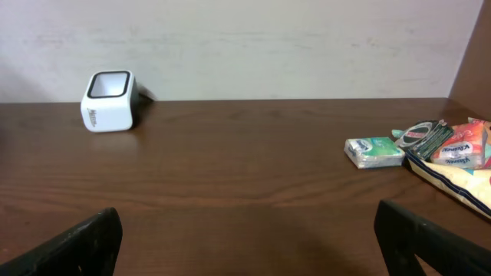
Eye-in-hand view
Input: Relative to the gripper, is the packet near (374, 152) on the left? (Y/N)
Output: N
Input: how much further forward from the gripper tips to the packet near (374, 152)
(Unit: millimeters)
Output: 269 mm
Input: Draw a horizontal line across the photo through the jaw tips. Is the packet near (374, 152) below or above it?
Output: above
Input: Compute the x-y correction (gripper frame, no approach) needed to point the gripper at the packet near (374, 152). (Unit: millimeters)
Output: right: 201 mm, down: 111 mm
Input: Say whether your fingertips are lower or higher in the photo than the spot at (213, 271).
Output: higher
